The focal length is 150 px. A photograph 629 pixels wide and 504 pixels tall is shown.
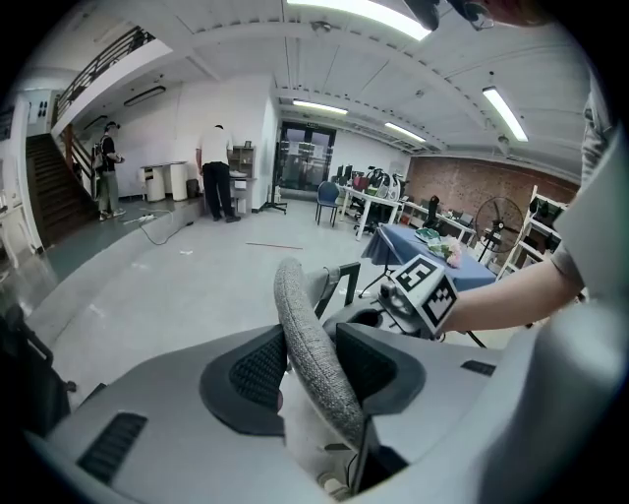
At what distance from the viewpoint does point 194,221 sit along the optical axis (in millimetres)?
2096

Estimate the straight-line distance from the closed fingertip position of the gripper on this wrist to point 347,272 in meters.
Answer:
0.360

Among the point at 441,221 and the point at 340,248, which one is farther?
the point at 441,221

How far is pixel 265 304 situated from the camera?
1.007m

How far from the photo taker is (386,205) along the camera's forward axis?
2.231m

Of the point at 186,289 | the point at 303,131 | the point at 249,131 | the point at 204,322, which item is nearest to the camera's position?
the point at 204,322

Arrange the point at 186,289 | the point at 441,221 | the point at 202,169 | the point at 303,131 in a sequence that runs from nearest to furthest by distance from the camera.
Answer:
the point at 186,289 → the point at 202,169 → the point at 441,221 → the point at 303,131

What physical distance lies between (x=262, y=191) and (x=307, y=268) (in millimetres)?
2386

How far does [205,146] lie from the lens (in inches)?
64.26

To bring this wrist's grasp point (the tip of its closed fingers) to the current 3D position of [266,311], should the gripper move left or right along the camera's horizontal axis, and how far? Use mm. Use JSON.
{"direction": "left", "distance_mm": 310}

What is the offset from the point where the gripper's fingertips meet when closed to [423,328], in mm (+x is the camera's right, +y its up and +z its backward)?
(137, -44, -43)

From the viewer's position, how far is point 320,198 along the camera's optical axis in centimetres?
283.8

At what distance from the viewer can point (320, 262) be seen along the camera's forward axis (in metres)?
1.628

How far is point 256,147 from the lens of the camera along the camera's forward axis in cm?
226.5

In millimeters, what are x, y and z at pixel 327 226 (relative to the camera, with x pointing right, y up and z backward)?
(315, 488, -2764)

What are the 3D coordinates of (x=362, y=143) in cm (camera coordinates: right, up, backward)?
(172.4, 369.8, -420.3)

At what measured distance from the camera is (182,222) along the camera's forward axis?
1833mm

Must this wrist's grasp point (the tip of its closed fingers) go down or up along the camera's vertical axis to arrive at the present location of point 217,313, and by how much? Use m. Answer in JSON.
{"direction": "down", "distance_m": 0.351}

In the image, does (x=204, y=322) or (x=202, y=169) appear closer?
(x=204, y=322)

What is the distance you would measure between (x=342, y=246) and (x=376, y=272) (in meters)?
0.644

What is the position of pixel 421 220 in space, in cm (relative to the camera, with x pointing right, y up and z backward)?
(357.9, 103.3, -413.5)

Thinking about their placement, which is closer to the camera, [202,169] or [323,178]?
[202,169]

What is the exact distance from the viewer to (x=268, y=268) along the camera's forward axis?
1.386 meters

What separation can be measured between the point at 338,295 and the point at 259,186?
2632 mm

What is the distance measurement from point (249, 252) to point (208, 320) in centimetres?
89.5

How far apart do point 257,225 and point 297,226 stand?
66.8cm

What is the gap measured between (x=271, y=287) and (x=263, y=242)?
0.825 meters
